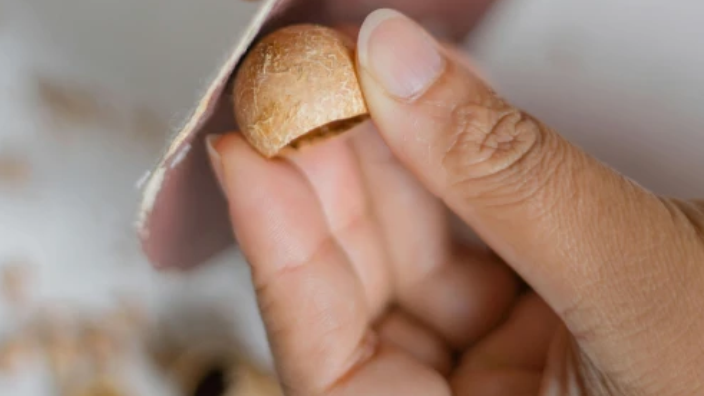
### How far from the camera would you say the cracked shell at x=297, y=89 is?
Around 19.4 cm

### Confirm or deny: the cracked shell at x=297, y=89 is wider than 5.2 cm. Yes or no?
No

